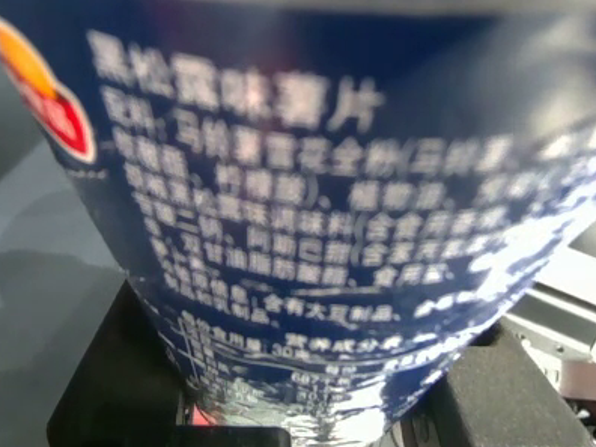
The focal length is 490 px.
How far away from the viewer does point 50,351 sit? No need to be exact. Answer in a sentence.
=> Point 50,351 lies at roughly 21 cm from the camera.
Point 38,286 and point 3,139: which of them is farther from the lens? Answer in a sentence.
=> Of point 38,286 and point 3,139, the more distant from the viewpoint is point 3,139.
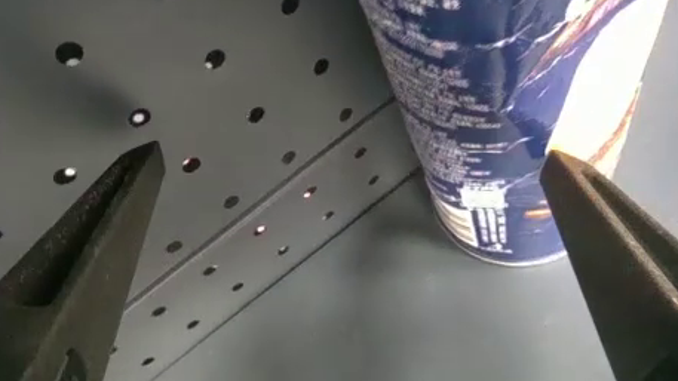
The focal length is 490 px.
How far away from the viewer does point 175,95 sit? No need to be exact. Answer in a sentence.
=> Point 175,95 lies at roughly 13 cm from the camera.
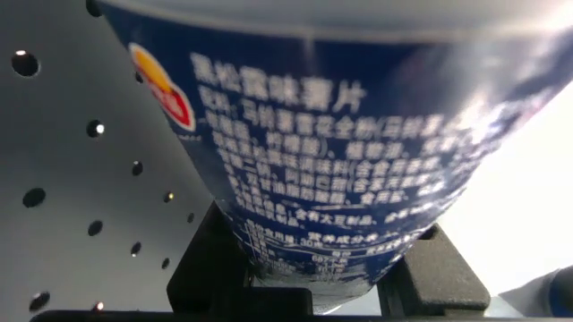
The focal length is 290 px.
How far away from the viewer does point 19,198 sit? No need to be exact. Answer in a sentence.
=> Point 19,198 lies at roughly 7 cm from the camera.
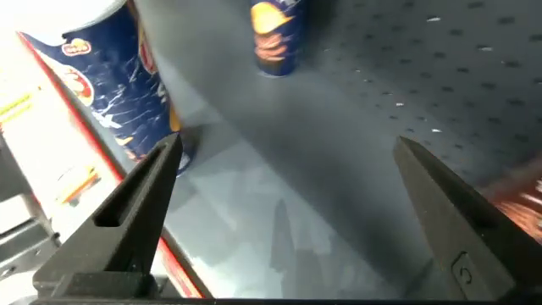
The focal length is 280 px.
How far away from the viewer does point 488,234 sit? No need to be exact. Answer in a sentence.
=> Point 488,234 lies at roughly 7 cm from the camera.
